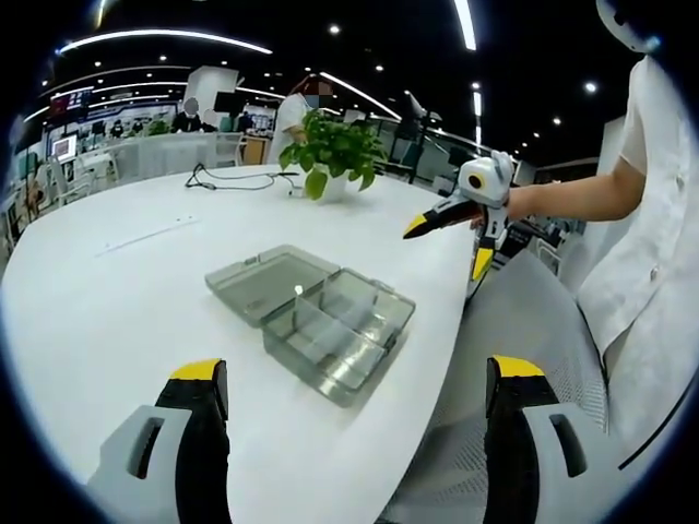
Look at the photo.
Does the camera see the spot at (304, 374) from a shorter distance than the spot at (303, 153)? (Y/N)
Answer: Y
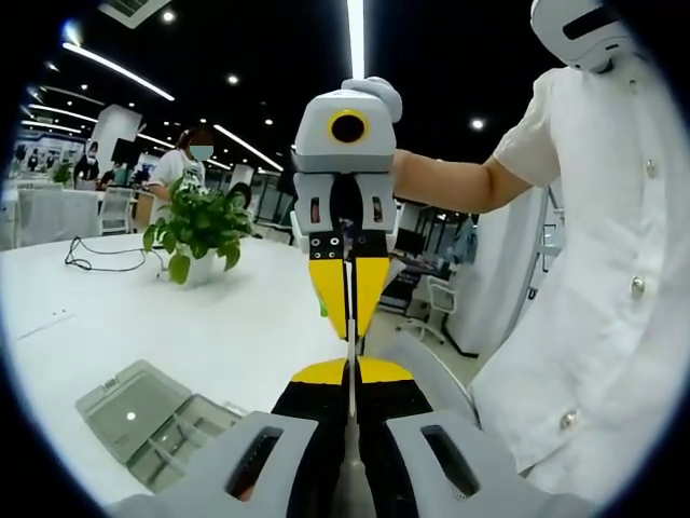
Does the camera see the spot at (366, 95) from a shorter distance than the spot at (266, 350)? (Y/N)
Answer: Y
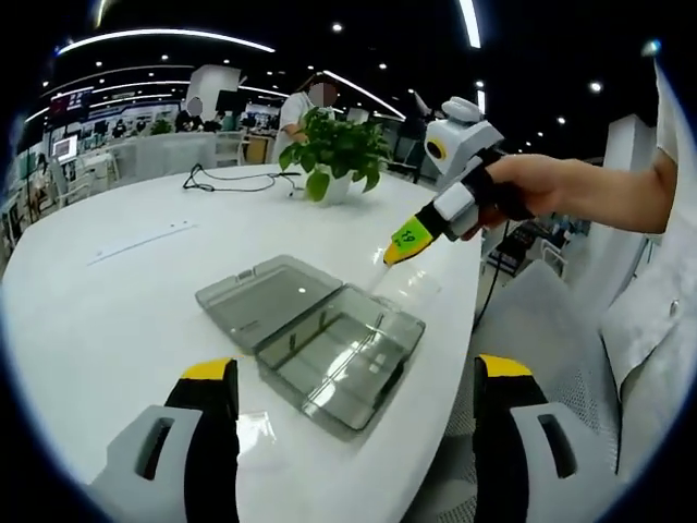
Does the camera see the spot at (197, 111) from a shorter distance than the spot at (315, 323)? (Y/N)
Answer: N
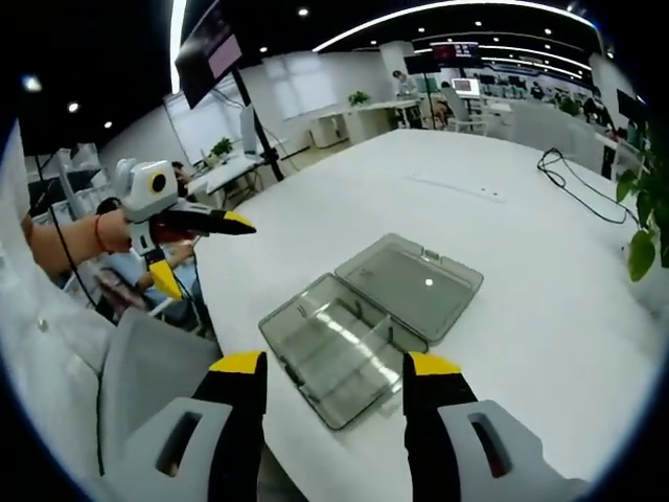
Does the camera see the spot at (233, 156) from a shorter distance than the spot at (197, 108)? (Y/N)
Answer: Y
